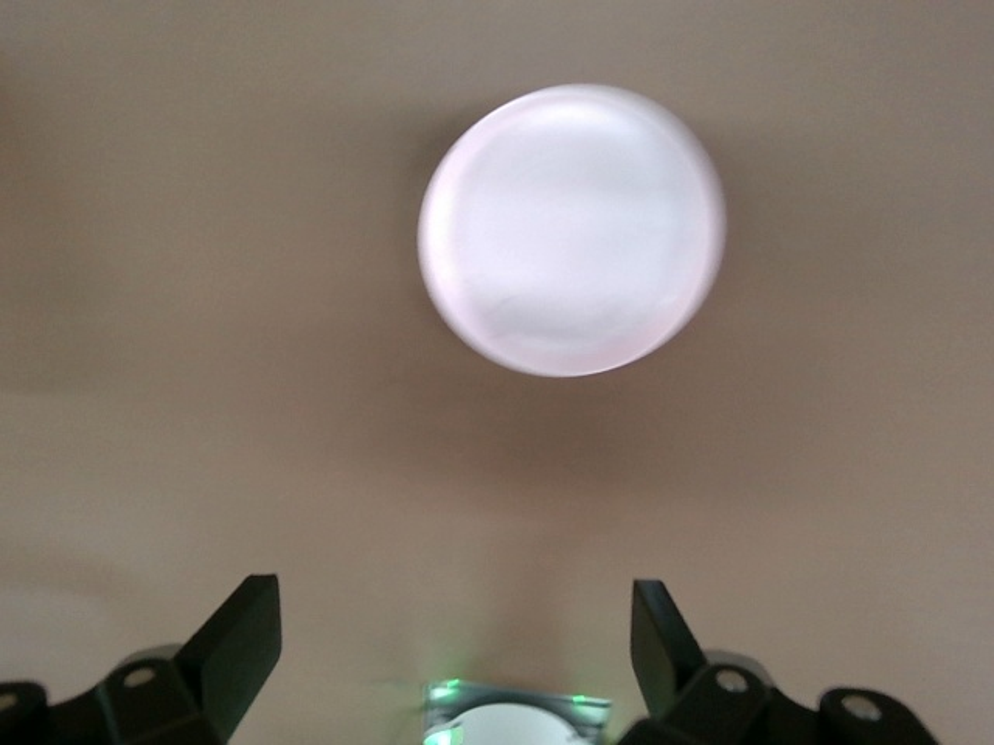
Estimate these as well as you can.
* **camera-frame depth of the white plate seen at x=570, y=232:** 15.6 in
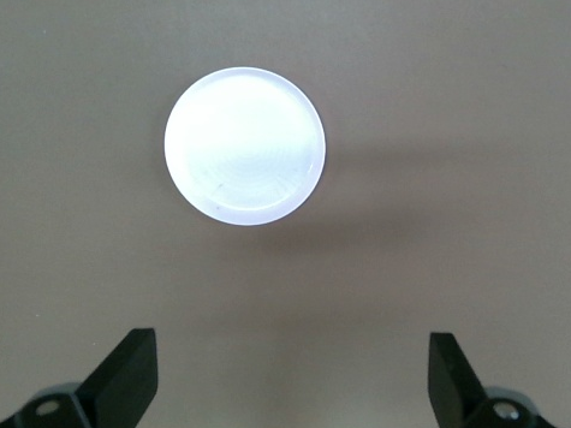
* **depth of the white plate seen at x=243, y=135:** 21.8 in
